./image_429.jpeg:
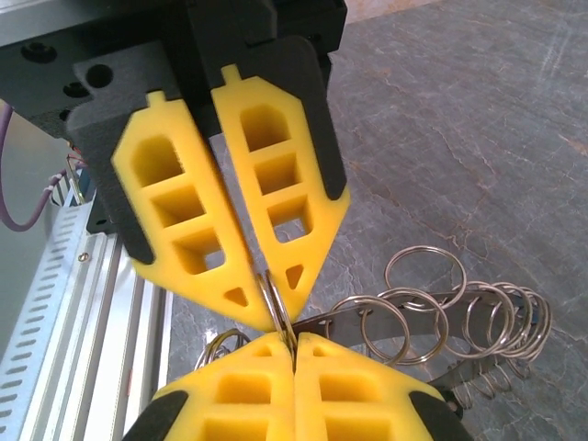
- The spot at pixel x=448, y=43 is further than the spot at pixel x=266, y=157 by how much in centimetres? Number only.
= 40.1
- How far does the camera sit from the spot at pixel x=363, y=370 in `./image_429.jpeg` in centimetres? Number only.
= 7.1
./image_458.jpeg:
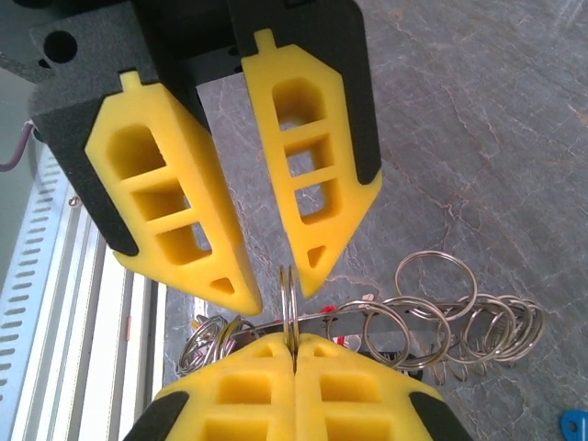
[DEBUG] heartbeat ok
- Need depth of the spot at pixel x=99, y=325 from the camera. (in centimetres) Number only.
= 28.4
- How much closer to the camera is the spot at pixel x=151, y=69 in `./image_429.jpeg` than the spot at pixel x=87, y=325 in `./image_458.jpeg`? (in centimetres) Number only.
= 20.0
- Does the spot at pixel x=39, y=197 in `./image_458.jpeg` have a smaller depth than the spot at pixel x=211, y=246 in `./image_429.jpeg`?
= No.
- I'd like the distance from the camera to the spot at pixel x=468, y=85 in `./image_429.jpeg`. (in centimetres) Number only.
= 42.1
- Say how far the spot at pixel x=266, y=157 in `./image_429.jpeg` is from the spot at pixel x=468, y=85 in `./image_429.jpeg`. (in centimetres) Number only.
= 41.8
